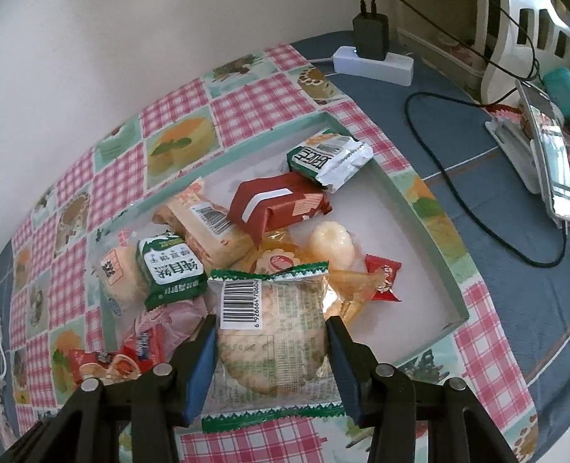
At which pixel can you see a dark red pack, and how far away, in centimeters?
(275, 205), 17.2 centimeters

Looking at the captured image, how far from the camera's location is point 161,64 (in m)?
0.350

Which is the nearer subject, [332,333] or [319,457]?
[332,333]

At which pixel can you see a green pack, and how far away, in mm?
(168, 271), 166 mm

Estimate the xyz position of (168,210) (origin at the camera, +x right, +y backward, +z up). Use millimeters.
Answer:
(-104, -214, 20)

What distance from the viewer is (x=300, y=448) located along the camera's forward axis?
0.447 ft

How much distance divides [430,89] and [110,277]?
438mm

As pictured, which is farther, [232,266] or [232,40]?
[232,40]

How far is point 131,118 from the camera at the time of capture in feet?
1.228

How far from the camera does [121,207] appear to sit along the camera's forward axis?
298mm

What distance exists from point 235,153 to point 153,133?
201mm

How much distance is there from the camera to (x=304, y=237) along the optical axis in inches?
8.36

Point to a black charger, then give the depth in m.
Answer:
(370, 53), 0.271 m

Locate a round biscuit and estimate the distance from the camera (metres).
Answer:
[270,335], 0.101 metres

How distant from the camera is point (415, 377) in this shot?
14.6 cm

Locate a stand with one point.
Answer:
(518, 152)

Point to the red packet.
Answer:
[108,367]

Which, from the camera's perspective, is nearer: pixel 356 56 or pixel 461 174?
pixel 461 174

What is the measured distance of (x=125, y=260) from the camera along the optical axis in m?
0.195

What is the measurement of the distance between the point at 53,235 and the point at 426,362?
58.0 cm

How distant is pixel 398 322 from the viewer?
0.540 ft

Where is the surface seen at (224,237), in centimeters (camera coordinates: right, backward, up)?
(-4.8, -19.9, -0.4)

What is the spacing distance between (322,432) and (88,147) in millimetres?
601
